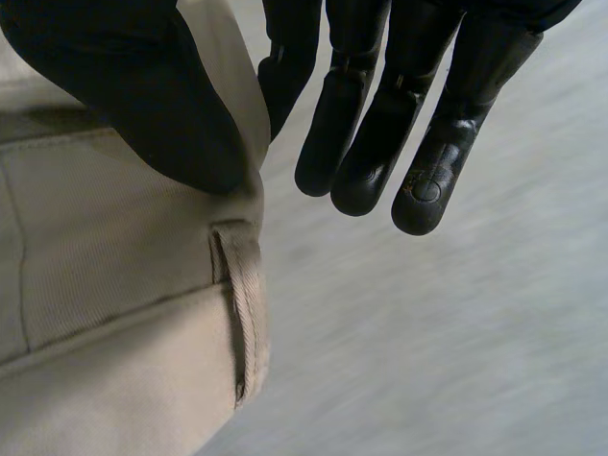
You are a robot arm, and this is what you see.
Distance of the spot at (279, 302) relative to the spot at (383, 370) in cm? 17.0 centimetres
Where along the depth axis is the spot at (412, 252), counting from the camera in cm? 54.4 centimetres
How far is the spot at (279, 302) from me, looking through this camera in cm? 53.4 centimetres
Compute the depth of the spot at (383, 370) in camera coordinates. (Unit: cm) 52.1 centimetres
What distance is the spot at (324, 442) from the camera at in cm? 50.8 centimetres
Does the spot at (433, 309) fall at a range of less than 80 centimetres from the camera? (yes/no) yes
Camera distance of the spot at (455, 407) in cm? 51.3 centimetres
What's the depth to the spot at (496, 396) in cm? 51.5 centimetres
